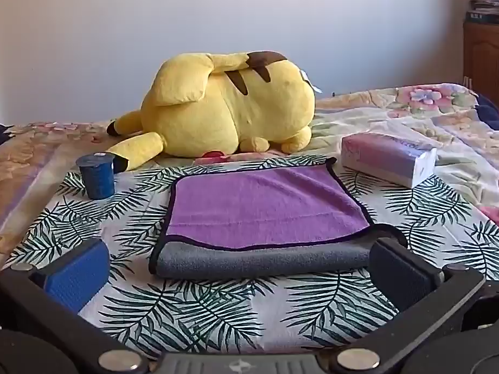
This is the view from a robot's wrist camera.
Input: Estimate the width of the tissue box at <388, 159>: is it above 2 inches?
A. No
B. Yes
Output: B. Yes
Input: camera-relative depth of the palm-leaf cloth at <206, 305> versus the purple towel at <266, 203>: closer or farther?
A. closer
B. farther
Output: A. closer
Input: In the wrist camera's frame, what's the left/right, up/down and forward/back translation from the palm-leaf cloth at <206, 305> to the yellow plush toy at <227, 108>?
A. 0.2 inches right / 9.9 inches down / 18.5 inches forward
B. 0.2 inches right / 9.9 inches up / 18.5 inches forward
Output: B. 0.2 inches right / 9.9 inches up / 18.5 inches forward
Input: For the purple towel at <266, 203> to end up at the tissue box at <388, 159>, does it shift right or left?
A. left
B. right
Output: B. right
Input: quick depth q: does the blue cup need to go farther from the cam or closer to the cam to get to the palm-leaf cloth at <206, 305>?
A. closer
B. farther
Output: A. closer
Input: Does the blue cup have to shift right or left so it's in the horizontal middle of the photo?
A. left
B. right
Output: B. right
Input: What vertical direction in the picture is the palm-leaf cloth at <206, 305> from the purple towel at <266, 203>, up or down?
A. down
B. up
Output: A. down
Input: If the palm-leaf cloth at <206, 305> were slid to the tissue box at <388, 159>, which way would it move in the image, down or up?
A. down
B. up
Output: B. up
